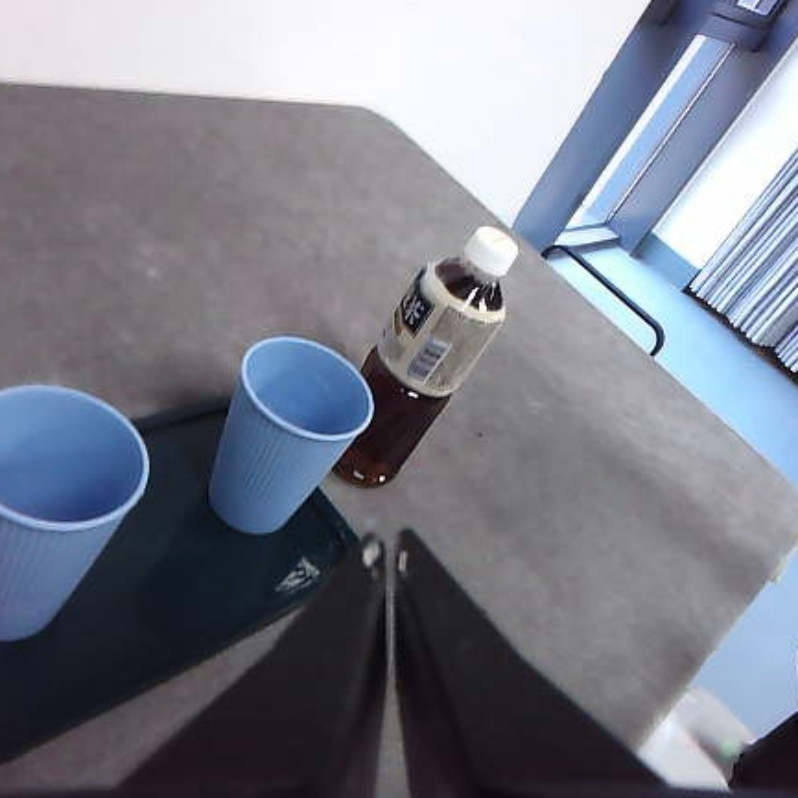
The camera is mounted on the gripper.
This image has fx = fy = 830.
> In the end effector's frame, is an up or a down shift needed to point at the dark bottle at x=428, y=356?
Down
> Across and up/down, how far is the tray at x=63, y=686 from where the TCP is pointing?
Left 16.2 centimeters, down 22.6 centimeters
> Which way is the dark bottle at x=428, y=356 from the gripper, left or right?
Right
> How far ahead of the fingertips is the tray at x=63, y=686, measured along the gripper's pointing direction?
22.7 centimeters
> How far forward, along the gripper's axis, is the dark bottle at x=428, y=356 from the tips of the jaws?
40.1 centimeters
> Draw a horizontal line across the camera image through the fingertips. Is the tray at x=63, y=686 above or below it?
Below
